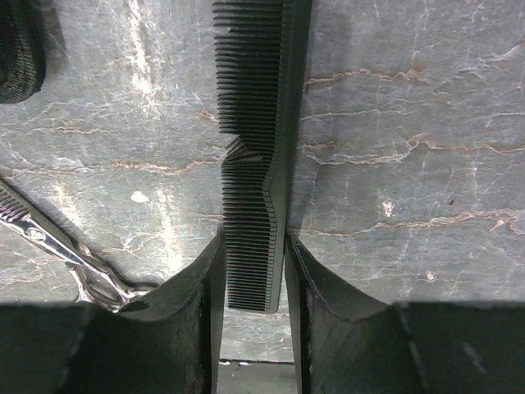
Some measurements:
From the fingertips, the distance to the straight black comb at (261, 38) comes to 9 cm.
